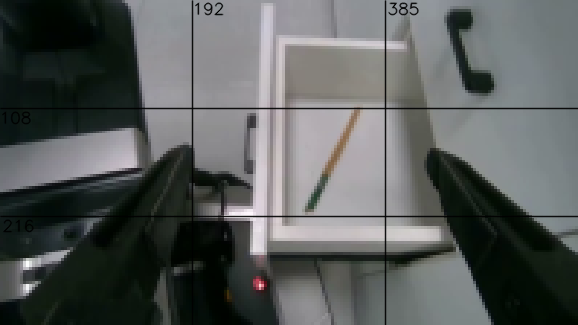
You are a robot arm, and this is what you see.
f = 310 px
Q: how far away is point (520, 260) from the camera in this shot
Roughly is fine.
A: 0.07 m.
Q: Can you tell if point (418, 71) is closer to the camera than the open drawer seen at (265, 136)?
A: No.
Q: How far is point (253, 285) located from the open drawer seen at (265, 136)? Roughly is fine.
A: 0.36 m.
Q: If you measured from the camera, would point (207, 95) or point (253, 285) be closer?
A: Point (253, 285).
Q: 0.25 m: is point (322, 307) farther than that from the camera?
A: Yes.
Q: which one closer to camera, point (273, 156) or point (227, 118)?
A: Point (273, 156).
